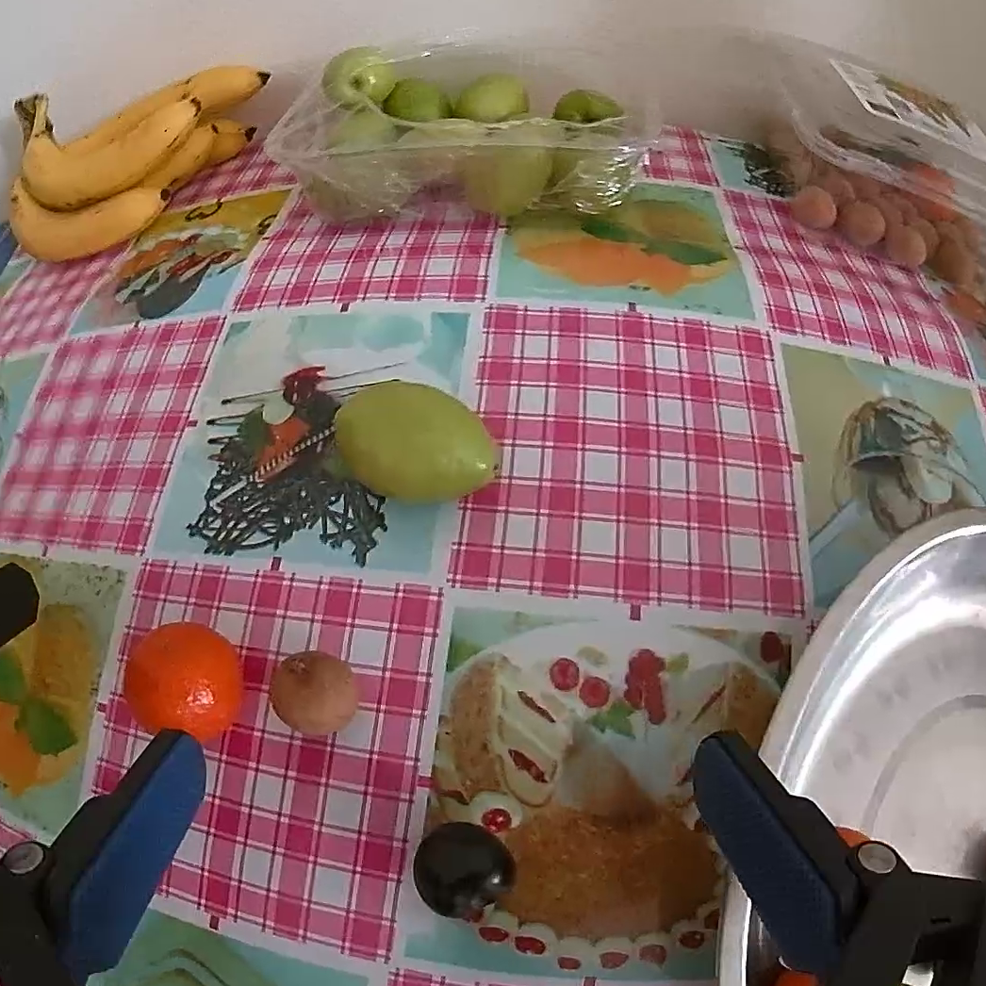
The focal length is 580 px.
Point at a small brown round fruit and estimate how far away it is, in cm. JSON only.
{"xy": [314, 692], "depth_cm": 16.1}
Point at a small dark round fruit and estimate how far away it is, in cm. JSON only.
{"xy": [463, 869], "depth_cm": 14.1}
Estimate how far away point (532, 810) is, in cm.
16.3
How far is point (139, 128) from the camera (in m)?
0.246
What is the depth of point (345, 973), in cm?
15.0
